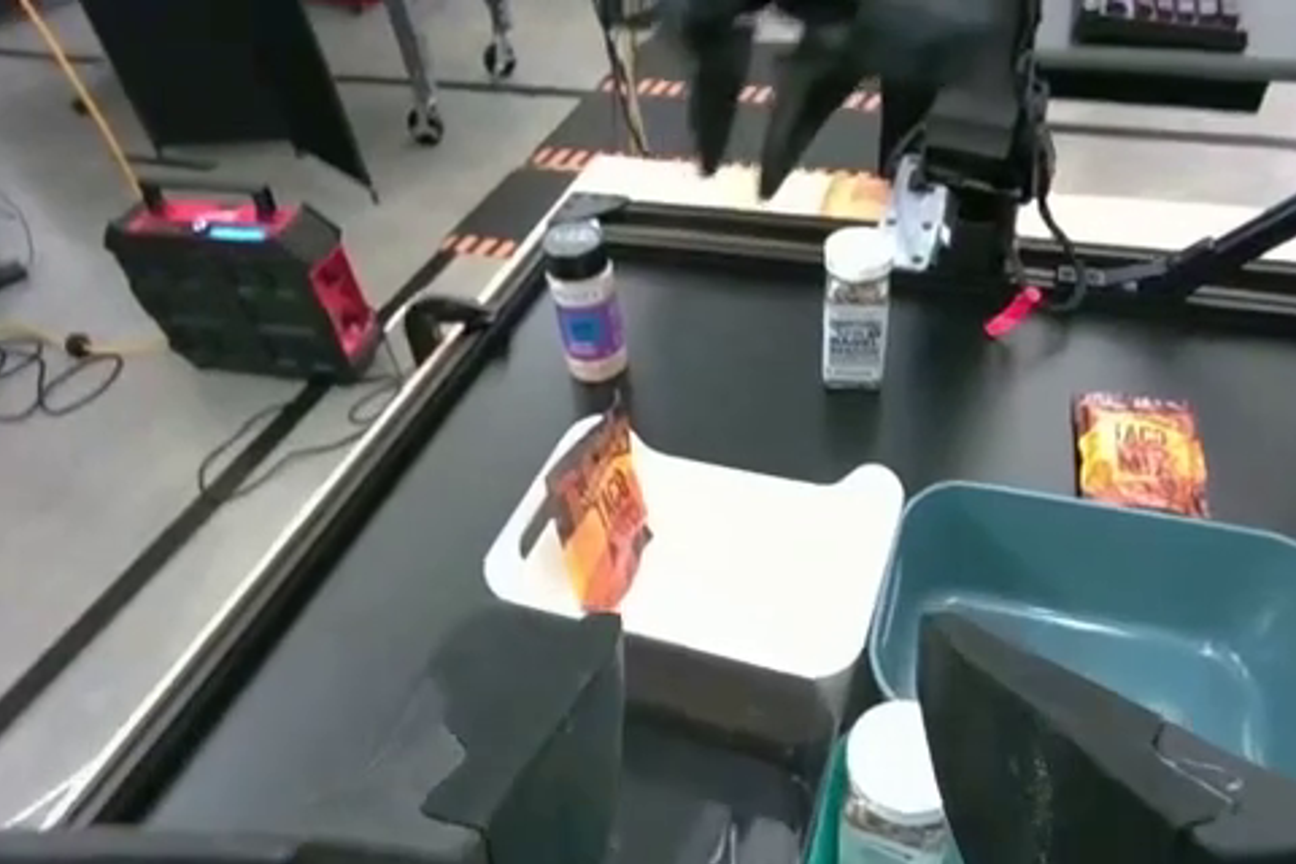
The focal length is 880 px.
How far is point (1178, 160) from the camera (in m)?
2.35
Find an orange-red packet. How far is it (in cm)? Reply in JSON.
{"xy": [592, 503], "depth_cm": 46.2}
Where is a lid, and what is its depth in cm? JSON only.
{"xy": [892, 781], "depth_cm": 32.5}
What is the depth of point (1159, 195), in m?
2.24
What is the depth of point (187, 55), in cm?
276.1
